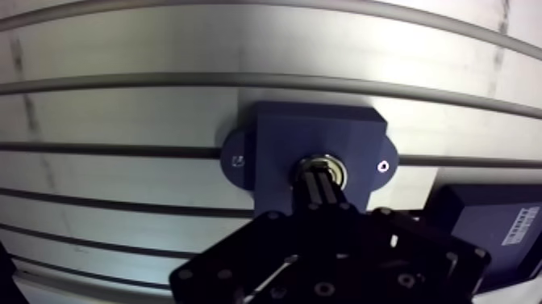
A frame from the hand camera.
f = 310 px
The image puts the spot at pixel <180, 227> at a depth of 23.5 cm.
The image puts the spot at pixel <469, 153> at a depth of 20.2 cm.
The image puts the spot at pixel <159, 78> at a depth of 18.3 cm.
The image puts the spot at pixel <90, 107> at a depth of 18.6 cm.
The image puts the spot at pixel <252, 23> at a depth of 16.3 cm.
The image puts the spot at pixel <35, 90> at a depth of 18.2 cm.
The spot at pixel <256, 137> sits 17.2 cm from the camera.
